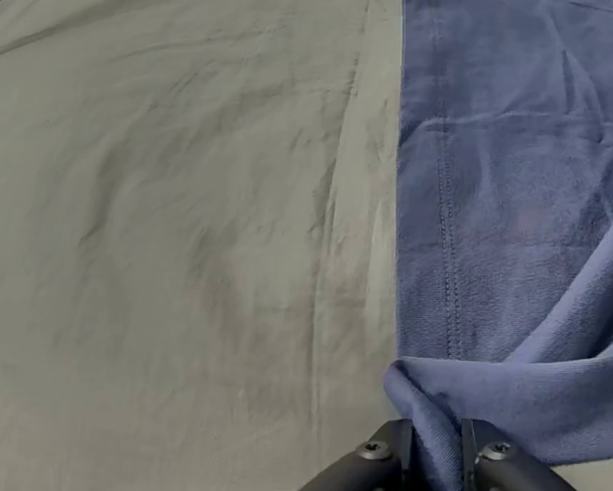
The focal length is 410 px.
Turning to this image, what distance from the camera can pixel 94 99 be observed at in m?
0.26

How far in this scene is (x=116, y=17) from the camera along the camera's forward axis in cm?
34.1

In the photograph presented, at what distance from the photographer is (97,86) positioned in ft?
0.88

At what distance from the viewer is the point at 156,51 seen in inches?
10.93

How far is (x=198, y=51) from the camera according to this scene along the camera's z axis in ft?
0.88

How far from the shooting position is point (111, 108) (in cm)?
24.9

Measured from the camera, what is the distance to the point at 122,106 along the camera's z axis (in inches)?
9.79

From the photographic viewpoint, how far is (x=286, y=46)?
25.5 centimetres

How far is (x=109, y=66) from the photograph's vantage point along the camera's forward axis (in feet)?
0.92
